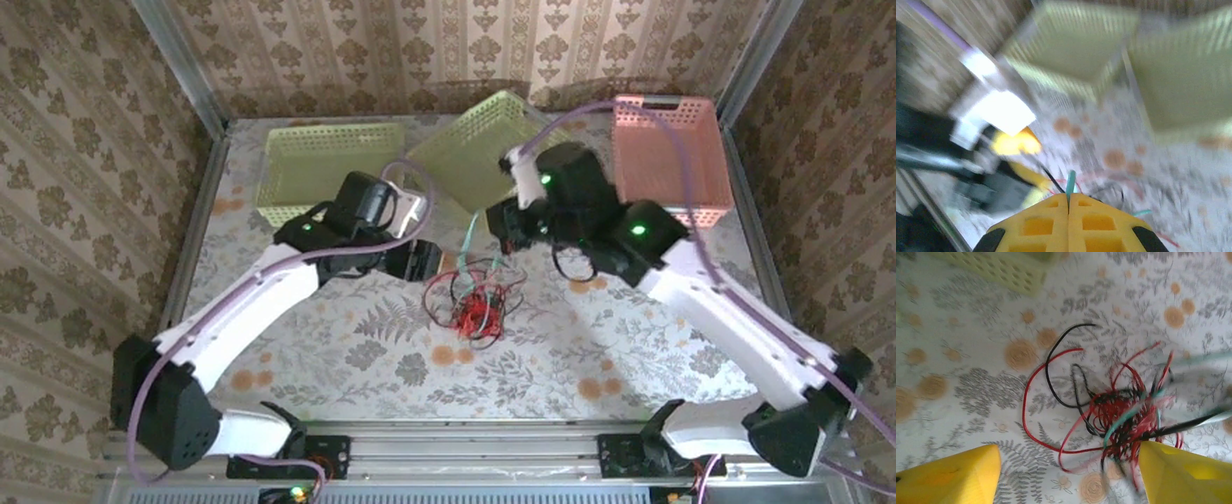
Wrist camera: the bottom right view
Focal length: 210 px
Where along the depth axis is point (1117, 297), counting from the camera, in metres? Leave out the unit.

0.314

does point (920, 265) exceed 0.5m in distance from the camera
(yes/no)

No.

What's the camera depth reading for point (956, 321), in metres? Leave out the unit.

0.246

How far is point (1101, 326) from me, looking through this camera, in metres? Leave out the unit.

0.299

